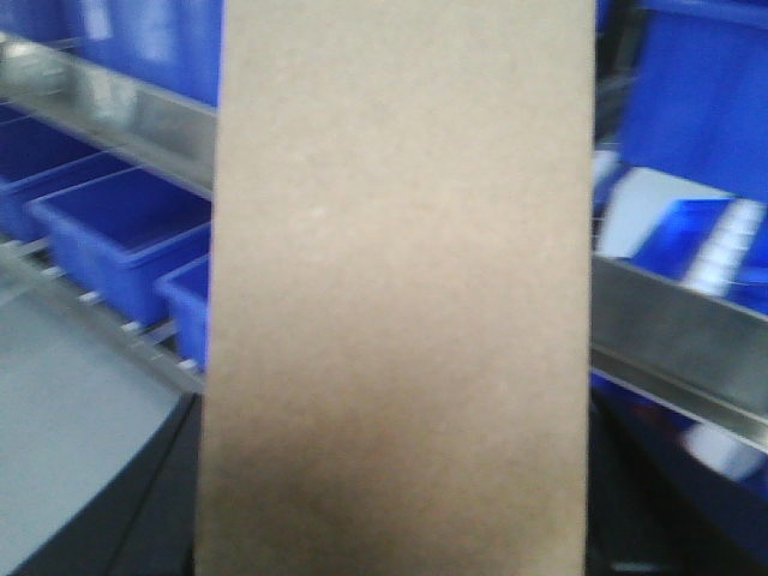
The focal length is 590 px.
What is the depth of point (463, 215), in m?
0.082
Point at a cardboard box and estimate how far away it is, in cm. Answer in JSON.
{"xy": [396, 289], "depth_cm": 8.2}
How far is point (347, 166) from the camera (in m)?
0.083
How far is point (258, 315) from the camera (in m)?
0.083
